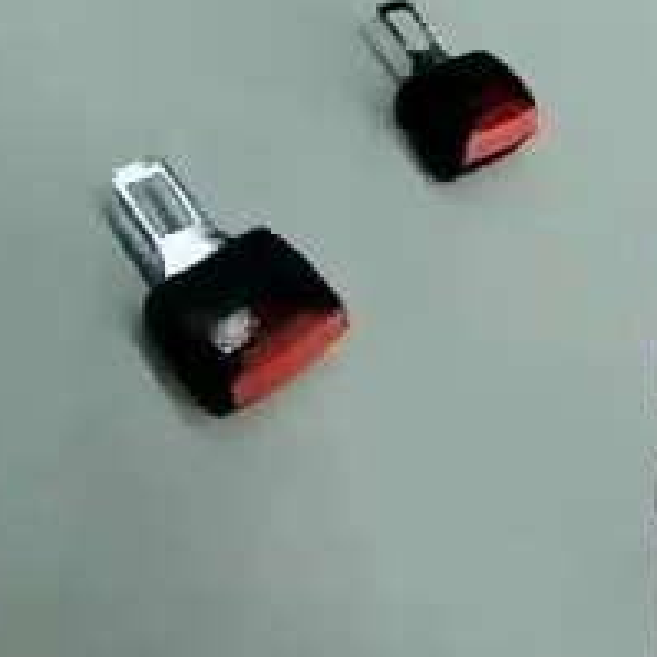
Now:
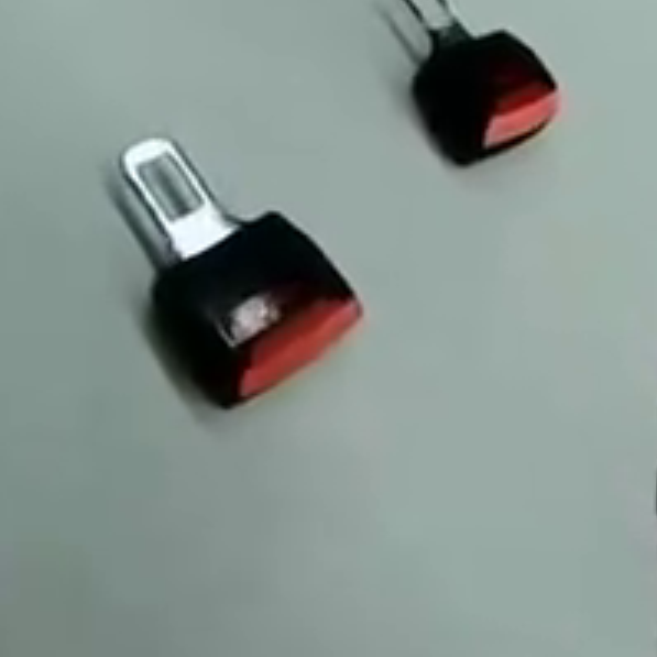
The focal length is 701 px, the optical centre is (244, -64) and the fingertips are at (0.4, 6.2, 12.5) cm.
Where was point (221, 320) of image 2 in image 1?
[212, 331]
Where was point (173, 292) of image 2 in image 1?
[164, 305]
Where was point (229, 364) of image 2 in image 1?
[221, 374]
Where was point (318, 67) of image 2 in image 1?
[300, 92]
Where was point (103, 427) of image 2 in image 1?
[97, 436]
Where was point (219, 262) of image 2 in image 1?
[209, 276]
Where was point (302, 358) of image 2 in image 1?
[292, 368]
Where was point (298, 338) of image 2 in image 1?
[289, 348]
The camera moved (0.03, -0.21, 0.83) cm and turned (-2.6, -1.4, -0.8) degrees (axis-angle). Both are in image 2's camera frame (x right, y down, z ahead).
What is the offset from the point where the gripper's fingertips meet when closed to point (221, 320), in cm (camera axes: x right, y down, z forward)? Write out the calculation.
Match in image 1: (212, 331)
Lens distortion: too large to triangulate
Depth ~ 17.2 cm
Right of the camera ~ -0.6 cm
Down from the camera ~ 10.6 cm
From the fingertips = (right, down, depth) - fingertips = (-0.6, 10.6, 17.2) - (0.4, 6.2, 12.5) = (-1.0, 4.4, 4.7) cm
Would closing now pinch that exact spot? no
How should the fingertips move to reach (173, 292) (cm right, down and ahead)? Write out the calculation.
Match in image 1: (164, 305)
Lens distortion: too large to triangulate
Depth ~ 18.2 cm
Right of the camera ~ -2.0 cm
Down from the camera ~ 10.2 cm
From the fingertips = (right, down, depth) - fingertips = (-2.0, 10.2, 18.2) - (0.4, 6.2, 12.5) = (-2.4, 4.0, 5.7) cm
Would closing now pinch that exact spot? no
